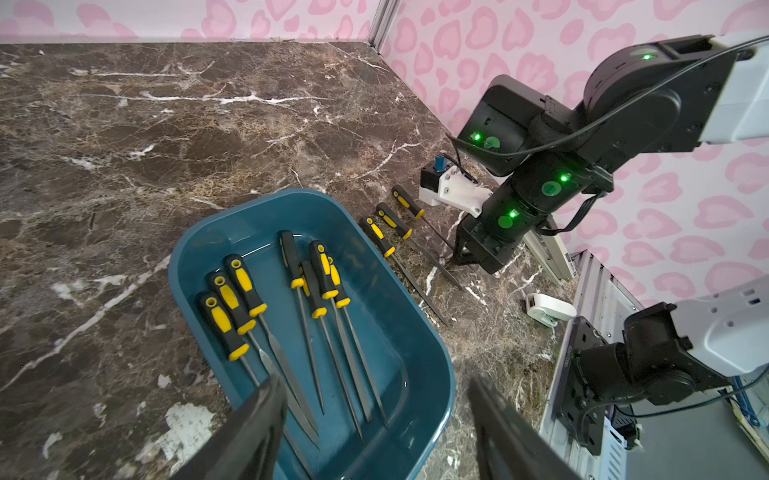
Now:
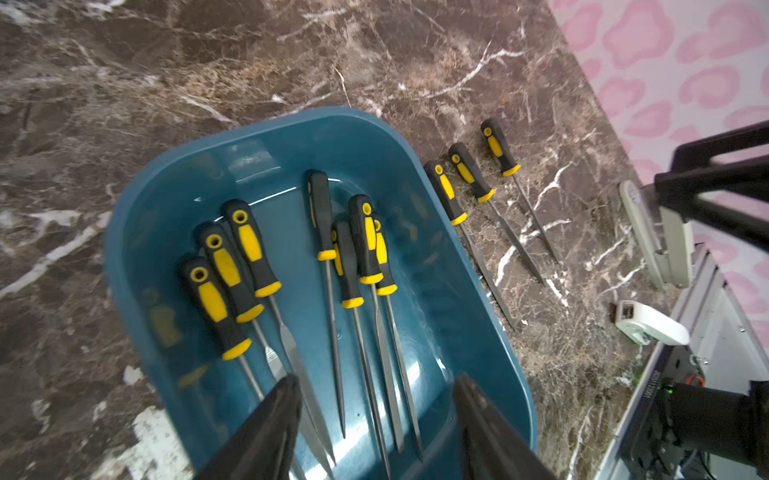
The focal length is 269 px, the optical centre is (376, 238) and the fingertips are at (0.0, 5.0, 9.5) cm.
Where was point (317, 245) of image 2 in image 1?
[290, 278]
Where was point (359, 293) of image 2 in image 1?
[323, 305]
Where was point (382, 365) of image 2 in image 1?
[346, 357]
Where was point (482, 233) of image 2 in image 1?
[410, 260]
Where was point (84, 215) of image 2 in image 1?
[129, 277]
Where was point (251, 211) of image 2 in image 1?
[243, 260]
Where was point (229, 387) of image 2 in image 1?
[235, 379]
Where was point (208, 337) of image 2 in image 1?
[218, 344]
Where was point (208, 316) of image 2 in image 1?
[218, 329]
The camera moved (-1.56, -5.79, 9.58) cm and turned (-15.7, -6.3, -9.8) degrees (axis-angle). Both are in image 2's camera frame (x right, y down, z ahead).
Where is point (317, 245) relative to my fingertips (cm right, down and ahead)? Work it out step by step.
In image 1: (290, 278)
Lens distortion: small, but non-square pixels can throw off triangulation
Estimated depth: about 20.1 cm
Right of the camera = (x - centre x) * depth / focal length = (317 - 376) * 20.1 / 269 = -4.4 cm
Down from the camera = (y - centre y) * depth / focal length = (245 - 238) * 20.1 / 269 = 0.5 cm
From the fingertips = (right, down, depth) - fingertips = (-4.4, 0.5, 20.1) - (0.0, 5.0, 9.5) = (-4.4, -4.5, 10.6) cm
If I closed now, would that point be between the fingertips? no
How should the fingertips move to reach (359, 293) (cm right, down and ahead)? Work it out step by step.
In image 1: (323, 305)
Lens distortion: small
Corrected for the turn = (323, 305) rotated by (15.7, 6.3, 9.8) degrees = (350, 223)
Disparity in y = 223 - 293 = -70 px
Pixels from centre = 223 - 238 = -15 px
Depth = (focal length * move down - pixels from centre * move ahead) / disparity = (269 * (-5.79) - (-15) * 9.58) / (-70) = (-1557.51 - (-143.7)) / (-70) = -1413.81 / (-70) = 20.2 cm
Right of the camera: about -1.2 cm
Down from the camera: about 3.8 cm
From the fingertips = (right, down, depth) - fingertips = (-1.2, 3.8, 20.2) - (0.0, 5.0, 9.5) = (-1.2, -1.2, 10.7) cm
If I closed now, would that point be between the fingertips? no
